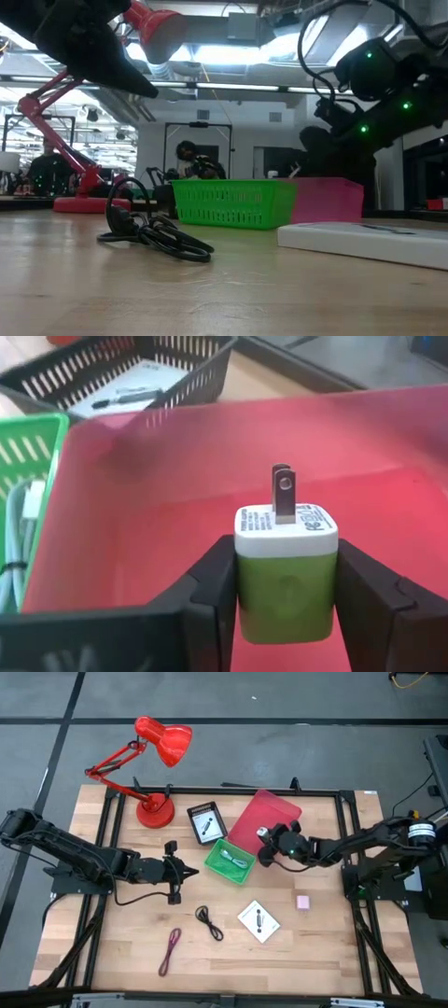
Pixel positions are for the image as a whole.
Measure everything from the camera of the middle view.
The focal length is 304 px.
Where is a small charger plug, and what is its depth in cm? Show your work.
Pixel: (284, 570)
Endpoints: (286, 468), (286, 643)
Size in pixels = 643 − 468 = 175 px
Real size ≈ 5.6 cm
Distance = focal length × real size ÷ size in pixels = 304 × 5.6 ÷ 175 = 9.7 cm
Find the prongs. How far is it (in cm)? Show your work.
Pixel: (284, 492)
Endpoints: (284, 464), (284, 524)
Size in pixels = 524 − 464 = 60 px
Real size ≈ 1.9 cm
Distance = focal length × real size ÷ size in pixels = 304 × 1.9 ÷ 60 = 9.6 cm
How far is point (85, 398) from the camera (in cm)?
25.4
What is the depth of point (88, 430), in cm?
16.0
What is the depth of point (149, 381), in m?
0.28
